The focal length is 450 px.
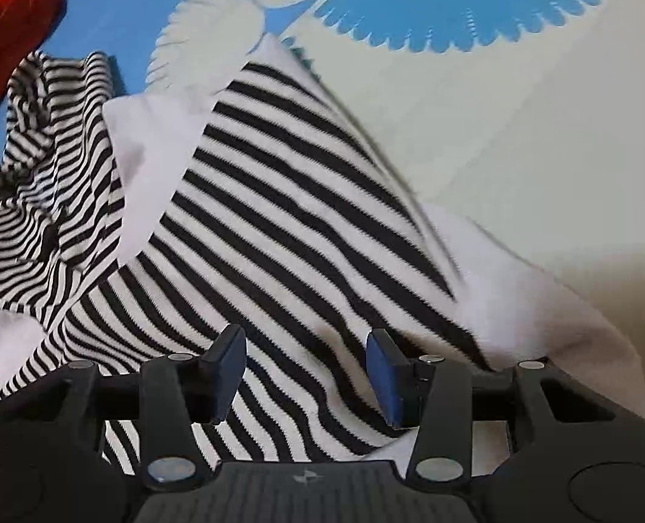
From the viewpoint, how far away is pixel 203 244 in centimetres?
24.9

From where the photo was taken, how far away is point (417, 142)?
22.7cm

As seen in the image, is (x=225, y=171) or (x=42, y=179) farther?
(x=42, y=179)

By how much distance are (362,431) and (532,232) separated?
118 millimetres

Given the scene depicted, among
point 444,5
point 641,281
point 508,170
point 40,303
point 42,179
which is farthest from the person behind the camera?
point 42,179

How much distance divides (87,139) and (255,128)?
0.17 metres

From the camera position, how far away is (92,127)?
31.9 centimetres

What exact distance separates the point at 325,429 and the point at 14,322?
32.3 cm

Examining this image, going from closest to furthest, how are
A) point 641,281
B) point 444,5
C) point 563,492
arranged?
point 563,492 → point 641,281 → point 444,5

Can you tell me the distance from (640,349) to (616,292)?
0.03 metres

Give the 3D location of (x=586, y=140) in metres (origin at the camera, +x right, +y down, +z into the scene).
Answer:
(0.127, -0.056, 0.185)

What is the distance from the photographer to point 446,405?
7.9 centimetres

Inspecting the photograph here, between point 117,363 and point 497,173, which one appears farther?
point 117,363

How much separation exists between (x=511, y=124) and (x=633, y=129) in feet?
0.21

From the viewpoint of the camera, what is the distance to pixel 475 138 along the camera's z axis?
212 millimetres

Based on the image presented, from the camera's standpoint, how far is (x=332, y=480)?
5.8 centimetres

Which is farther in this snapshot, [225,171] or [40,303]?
[40,303]

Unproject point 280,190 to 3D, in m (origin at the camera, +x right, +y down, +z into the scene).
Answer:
(-0.022, -0.037, 0.236)

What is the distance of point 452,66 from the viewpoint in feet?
0.75

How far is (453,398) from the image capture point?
8.2cm

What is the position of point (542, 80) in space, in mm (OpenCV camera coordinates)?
(114, -91, 201)

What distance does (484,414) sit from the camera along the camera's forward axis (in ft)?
0.29

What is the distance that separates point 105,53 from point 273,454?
1.427 ft
